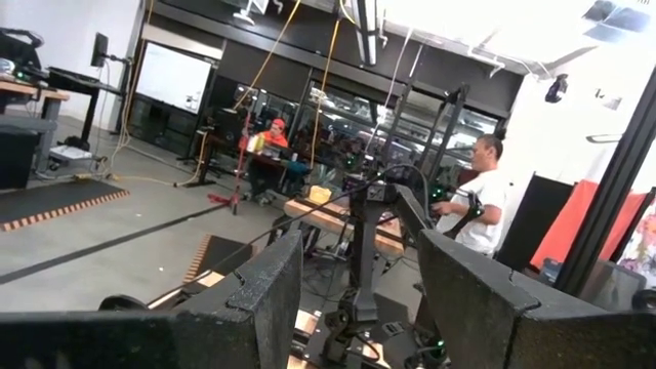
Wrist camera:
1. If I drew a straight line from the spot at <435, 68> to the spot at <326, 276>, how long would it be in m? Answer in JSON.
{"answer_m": 3.60}
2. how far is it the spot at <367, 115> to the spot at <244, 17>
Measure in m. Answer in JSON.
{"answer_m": 2.33}
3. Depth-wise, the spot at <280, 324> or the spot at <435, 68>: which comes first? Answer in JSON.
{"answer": "spot at <280, 324>"}
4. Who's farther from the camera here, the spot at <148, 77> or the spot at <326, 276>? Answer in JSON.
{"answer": "spot at <148, 77>"}
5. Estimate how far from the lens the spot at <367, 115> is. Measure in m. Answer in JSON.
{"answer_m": 5.01}
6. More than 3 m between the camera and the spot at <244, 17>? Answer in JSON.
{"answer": true}
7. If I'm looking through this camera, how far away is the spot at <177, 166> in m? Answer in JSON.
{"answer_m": 5.03}
